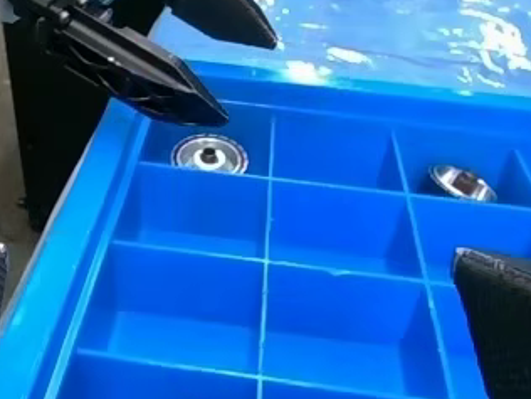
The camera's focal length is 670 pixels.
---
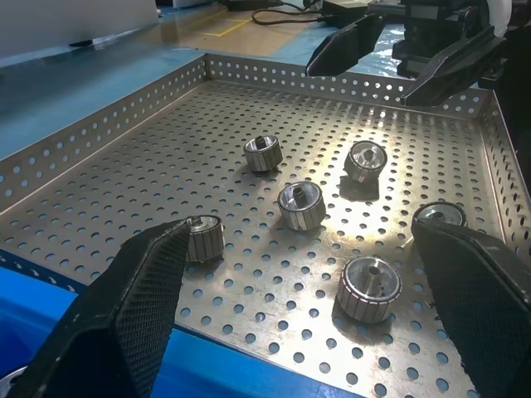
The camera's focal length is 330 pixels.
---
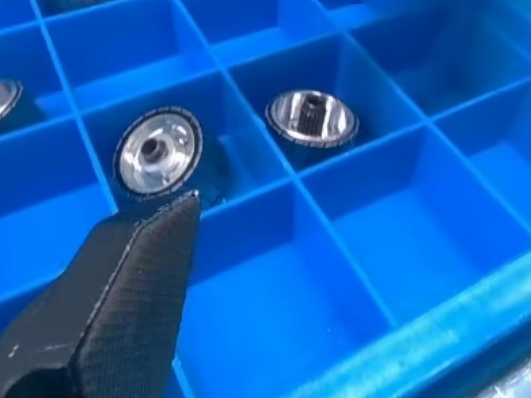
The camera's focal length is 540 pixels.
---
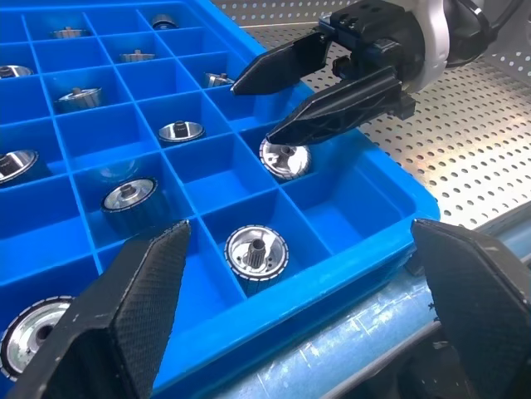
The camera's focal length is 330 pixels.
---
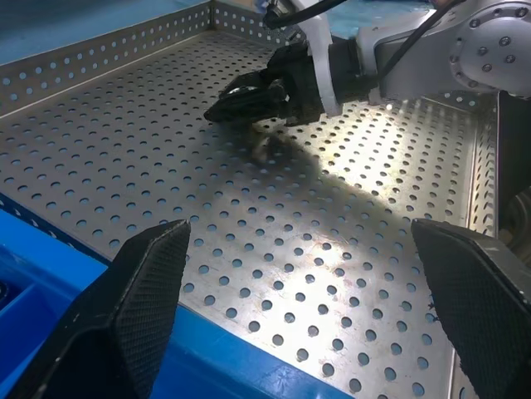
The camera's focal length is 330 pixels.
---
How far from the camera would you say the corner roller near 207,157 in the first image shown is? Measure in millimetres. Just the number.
293
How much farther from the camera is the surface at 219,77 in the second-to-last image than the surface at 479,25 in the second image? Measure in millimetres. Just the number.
72
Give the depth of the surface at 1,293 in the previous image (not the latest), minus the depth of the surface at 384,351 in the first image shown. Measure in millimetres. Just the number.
-100
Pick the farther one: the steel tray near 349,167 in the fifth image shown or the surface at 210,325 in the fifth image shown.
steel tray near 349,167 in the fifth image shown
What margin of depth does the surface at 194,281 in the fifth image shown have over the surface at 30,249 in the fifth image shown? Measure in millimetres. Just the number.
66
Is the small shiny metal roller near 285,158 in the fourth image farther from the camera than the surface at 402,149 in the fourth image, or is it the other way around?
surface at 402,149 in the fourth image
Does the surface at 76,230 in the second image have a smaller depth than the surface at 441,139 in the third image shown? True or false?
false
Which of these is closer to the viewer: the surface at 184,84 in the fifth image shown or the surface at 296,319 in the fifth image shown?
surface at 296,319 in the fifth image shown
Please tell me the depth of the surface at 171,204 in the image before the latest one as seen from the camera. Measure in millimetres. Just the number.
216
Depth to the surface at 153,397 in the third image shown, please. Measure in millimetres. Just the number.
82
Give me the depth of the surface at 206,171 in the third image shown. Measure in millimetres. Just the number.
195
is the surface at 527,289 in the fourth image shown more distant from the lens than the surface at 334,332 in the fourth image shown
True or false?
false
